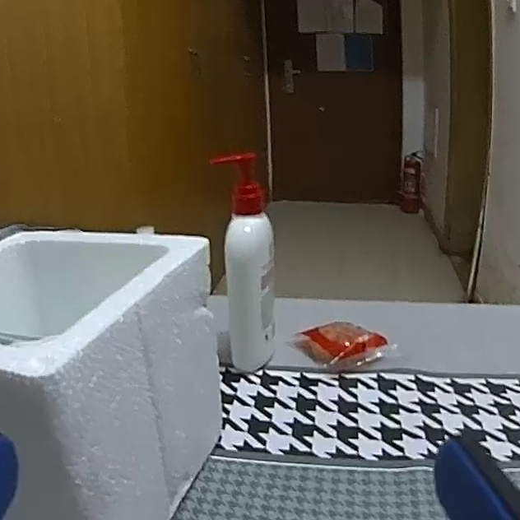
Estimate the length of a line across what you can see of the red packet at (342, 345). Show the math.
Actual size ≈ 9.9 cm
Edge pixels: (294, 345), (390, 345)
Size in the image = 390 − 294 = 96 px
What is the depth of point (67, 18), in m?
1.35
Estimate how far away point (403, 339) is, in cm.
51.4
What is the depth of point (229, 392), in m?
0.45
